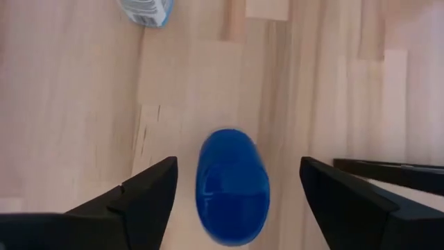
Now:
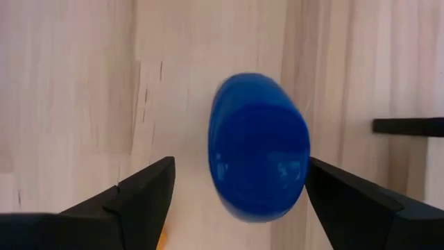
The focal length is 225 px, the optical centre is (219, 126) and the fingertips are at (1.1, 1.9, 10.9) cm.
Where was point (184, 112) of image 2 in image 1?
[177, 149]
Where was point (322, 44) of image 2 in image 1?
[293, 96]
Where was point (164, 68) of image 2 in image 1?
[161, 111]
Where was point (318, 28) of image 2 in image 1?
[289, 84]
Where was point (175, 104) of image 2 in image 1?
[170, 142]
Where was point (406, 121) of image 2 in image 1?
[359, 162]
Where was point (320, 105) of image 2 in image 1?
[291, 145]
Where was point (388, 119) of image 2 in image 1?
[345, 159]
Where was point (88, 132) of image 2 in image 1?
[93, 163]
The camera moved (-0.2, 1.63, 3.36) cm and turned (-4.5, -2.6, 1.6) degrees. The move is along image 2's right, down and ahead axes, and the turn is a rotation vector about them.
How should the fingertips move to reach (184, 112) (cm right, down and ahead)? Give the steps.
In image 1: (177, 149)
Lens distortion: small
Corrected for the turn = (177, 149) rotated by (4.5, 2.6, -1.6) degrees = (188, 132)
Shift in y = 132 - 112 = 20 px
Pixels from centre = 132 - 126 = 6 px
Depth = (focal length · move down - pixels from centre · move ahead) / shift = (225 · 1.63 - 6 · 3.36) / 20 = (366.75 - 20.16) / 20 = 346.59 / 20 = 17.3 cm
Right of the camera = (x - centre x) · depth / focal length = (184 - 219) · 17.3 / 225 = -2.7 cm
Down from the camera = (y - centre y) · depth / focal length = (112 - 126) · 17.3 / 225 = -1.1 cm
Offset = (right, down, depth) - fingertips = (-2.7, -1.1, 17.3) - (1.1, 1.9, 10.9) = (-3.8, -3.0, 6.4) cm
If I closed now, would that point be between the fingertips? no
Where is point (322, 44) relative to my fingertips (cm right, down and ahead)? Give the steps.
In image 1: (293, 96)
Lens distortion: small
Corrected for the turn = (293, 96) rotated by (4.5, 2.6, -1.6) degrees = (304, 75)
Shift in y = 75 - 44 = 31 px
Pixels from centre = 75 - 126 = -51 px
Depth = (focal length · move down - pixels from centre · move ahead) / shift = (225 · 1.63 - (-51) · 3.36) / 31 = (366.75 - (-171.36)) / 31 = 538.11 / 31 = 17.4 cm
Right of the camera = (x - centre x) · depth / focal length = (322 - 219) · 17.4 / 225 = 8.0 cm
Down from the camera = (y - centre y) · depth / focal length = (44 - 126) · 17.4 / 225 = -6.3 cm
Offset = (right, down, depth) - fingertips = (8.0, -6.3, 17.4) - (1.1, 1.9, 10.9) = (6.9, -8.2, 6.5) cm
If I closed now, would that point be between the fingertips? no
